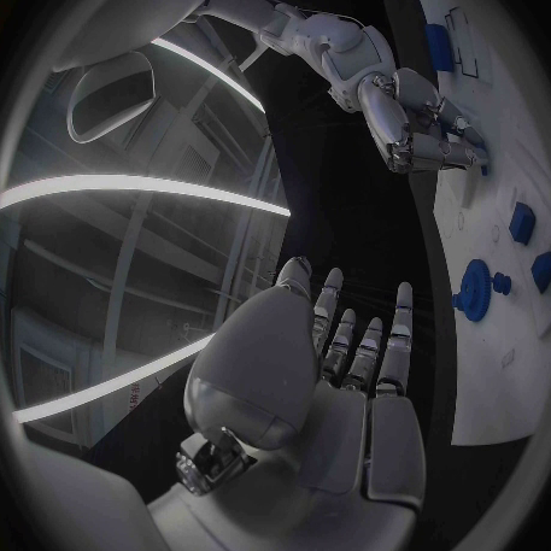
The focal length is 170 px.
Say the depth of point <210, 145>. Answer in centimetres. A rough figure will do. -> 208 centimetres from the camera.
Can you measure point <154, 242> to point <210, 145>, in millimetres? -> 1437 millimetres
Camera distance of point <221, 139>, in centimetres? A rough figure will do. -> Estimated at 218 centimetres.
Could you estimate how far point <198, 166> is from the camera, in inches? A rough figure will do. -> Somewhere near 79 inches.
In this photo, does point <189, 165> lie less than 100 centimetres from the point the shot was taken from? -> no
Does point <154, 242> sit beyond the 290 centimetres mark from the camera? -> no
